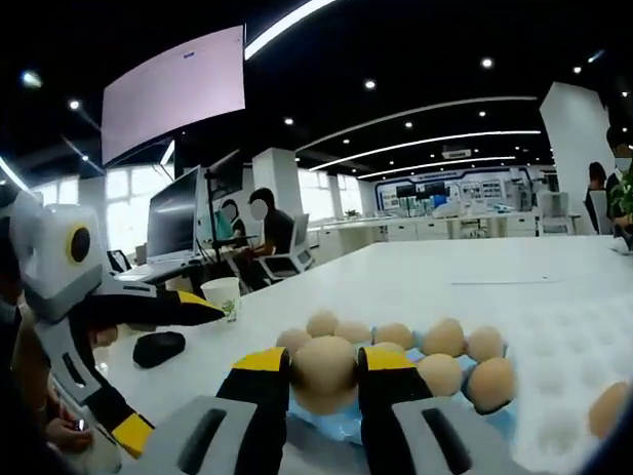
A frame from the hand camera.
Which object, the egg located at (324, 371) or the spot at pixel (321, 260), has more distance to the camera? spot at pixel (321, 260)
